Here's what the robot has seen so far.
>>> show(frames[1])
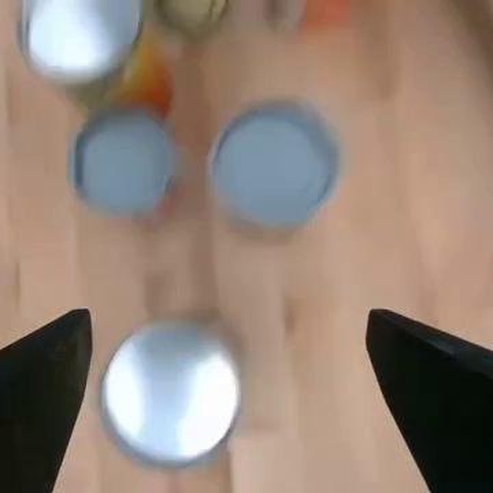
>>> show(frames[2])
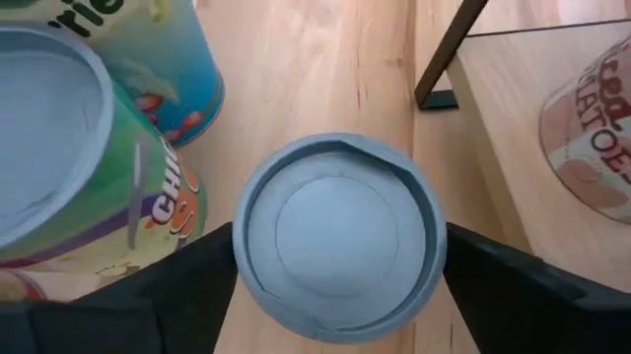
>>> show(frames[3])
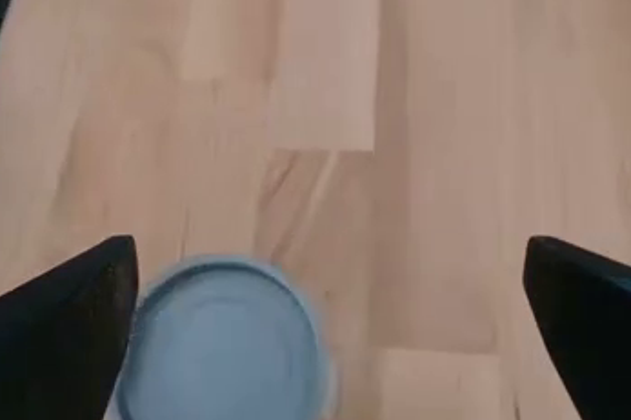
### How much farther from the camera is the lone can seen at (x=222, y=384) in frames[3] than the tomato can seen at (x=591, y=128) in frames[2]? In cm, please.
5.9 cm

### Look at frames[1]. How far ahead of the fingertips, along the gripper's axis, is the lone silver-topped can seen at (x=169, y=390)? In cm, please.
~6.8 cm

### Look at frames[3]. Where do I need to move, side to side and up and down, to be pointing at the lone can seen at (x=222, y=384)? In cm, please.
2.7 cm left and 6.0 cm down

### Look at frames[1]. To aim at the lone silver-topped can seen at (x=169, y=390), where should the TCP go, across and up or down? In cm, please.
2.1 cm left and 7.4 cm down

